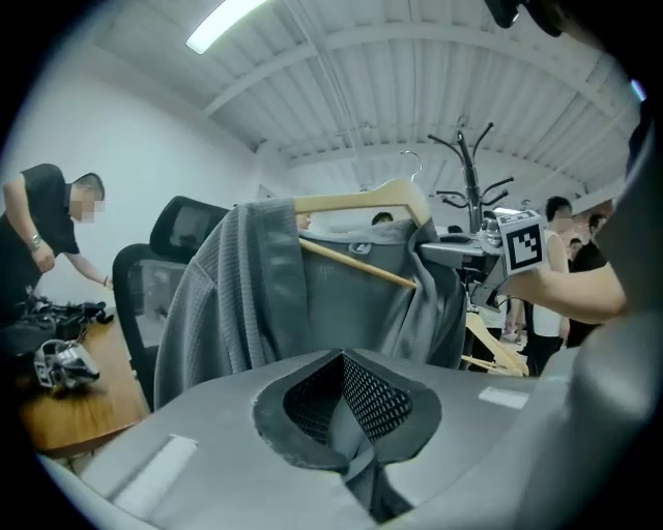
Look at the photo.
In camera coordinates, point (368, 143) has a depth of 175 cm.
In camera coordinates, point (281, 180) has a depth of 213 cm.
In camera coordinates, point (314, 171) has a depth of 249 cm.
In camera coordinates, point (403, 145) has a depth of 163 cm.
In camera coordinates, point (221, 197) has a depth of 141 cm.
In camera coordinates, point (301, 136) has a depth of 170 cm.
